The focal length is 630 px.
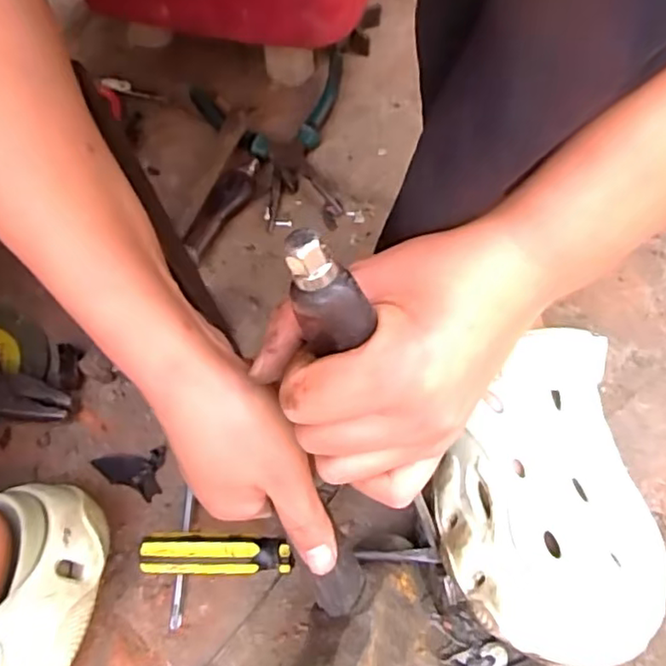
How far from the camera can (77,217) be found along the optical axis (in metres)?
0.245

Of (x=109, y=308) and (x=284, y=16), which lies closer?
(x=109, y=308)

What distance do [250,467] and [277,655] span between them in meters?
0.158

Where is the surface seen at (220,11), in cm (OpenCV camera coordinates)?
(-9.3, -26.6, 52.5)

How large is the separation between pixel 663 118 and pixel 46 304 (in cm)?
42.4

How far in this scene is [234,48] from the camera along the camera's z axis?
2.191ft

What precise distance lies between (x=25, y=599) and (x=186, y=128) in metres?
0.418

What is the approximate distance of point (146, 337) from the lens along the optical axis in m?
0.255

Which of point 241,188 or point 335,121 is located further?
point 335,121

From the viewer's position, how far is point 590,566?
0.291 metres

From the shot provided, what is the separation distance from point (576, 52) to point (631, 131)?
0.169 feet

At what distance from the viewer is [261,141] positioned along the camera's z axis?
21.67 inches

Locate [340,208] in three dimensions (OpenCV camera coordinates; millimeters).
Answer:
(6, -107, 542)

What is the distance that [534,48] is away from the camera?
19.3 cm

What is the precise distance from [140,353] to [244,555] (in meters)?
0.142

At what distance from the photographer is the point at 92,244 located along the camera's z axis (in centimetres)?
24.7

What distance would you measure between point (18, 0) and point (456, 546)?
0.309 metres

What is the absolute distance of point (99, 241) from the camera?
0.815ft

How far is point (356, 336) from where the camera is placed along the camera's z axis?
0.221 meters

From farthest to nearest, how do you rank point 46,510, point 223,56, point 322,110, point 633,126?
point 223,56, point 322,110, point 46,510, point 633,126

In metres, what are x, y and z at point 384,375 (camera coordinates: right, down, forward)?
(0.018, 0.014, 0.216)

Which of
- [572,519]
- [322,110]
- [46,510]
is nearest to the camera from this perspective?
[572,519]

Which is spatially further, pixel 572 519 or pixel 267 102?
pixel 267 102
